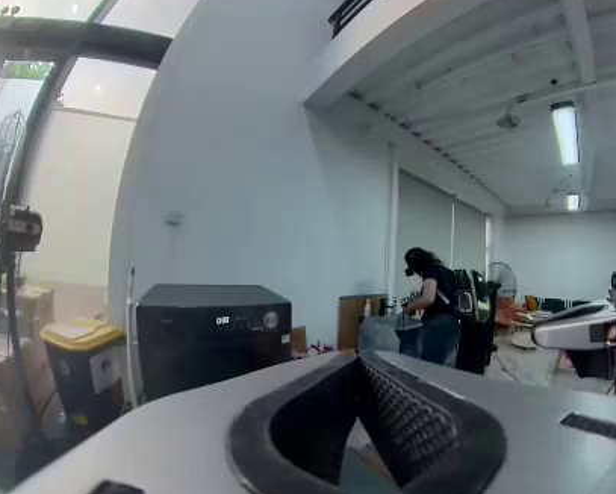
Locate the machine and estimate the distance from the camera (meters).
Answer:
(211, 334), 0.834 meters

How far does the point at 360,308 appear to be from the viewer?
212.6 centimetres

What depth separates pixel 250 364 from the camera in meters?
0.90

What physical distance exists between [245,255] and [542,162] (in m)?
4.15

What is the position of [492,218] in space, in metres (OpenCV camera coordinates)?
(4.342, -0.649, 4.286)

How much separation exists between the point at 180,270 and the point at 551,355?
4.50 metres

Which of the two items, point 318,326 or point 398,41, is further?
point 318,326

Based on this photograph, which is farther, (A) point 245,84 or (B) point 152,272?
(A) point 245,84

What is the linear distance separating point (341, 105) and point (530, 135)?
92.46 inches

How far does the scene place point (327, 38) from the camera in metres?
1.98

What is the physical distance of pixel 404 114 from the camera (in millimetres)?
2132

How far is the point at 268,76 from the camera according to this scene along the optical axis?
5.607 feet

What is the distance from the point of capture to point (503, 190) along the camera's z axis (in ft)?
11.54

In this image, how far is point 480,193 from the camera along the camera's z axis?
3.48 m

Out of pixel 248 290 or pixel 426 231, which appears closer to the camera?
pixel 248 290

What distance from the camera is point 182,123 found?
143.6 cm

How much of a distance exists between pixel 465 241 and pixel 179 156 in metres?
4.47

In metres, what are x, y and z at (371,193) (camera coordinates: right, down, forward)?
(0.654, -0.566, 2.274)
